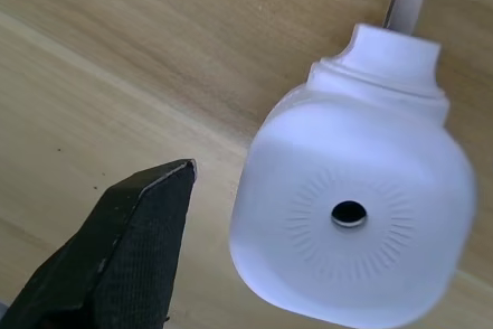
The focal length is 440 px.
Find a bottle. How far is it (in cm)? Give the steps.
Position in the image: (353, 207)
Endpoints: (269, 115), (473, 173)
Size in the image = sqrt((473 - 269)^2 + (173 - 115)^2) = 212 px
Physical size ≈ 4.6 cm
Distance = focal length * physical size / size in the image = 440 * 4.6 / 212 = 9.5 cm
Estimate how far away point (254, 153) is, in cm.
9.7
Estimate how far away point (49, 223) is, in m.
0.155
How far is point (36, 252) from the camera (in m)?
0.158
